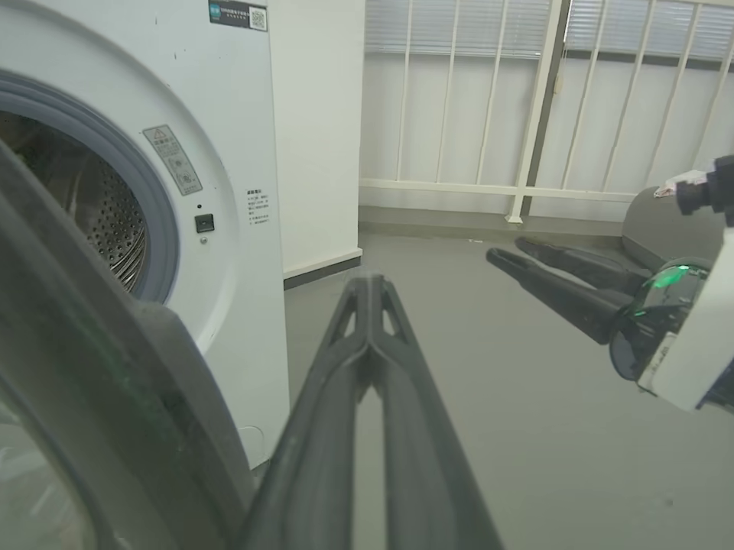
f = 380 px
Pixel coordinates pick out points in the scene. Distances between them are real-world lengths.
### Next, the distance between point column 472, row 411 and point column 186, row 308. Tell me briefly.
I get 636 millimeters.

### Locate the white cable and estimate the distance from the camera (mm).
I can't find the white cable in this picture.

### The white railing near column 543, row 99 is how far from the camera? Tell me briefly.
1670 millimeters.

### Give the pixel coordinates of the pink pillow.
I don't see a pink pillow.

